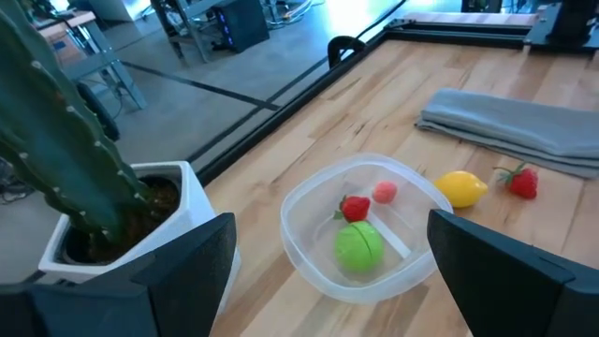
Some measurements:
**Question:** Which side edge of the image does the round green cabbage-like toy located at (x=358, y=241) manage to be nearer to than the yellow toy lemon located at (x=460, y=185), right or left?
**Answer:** left

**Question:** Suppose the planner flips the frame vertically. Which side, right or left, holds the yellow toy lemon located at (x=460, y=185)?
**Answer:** right

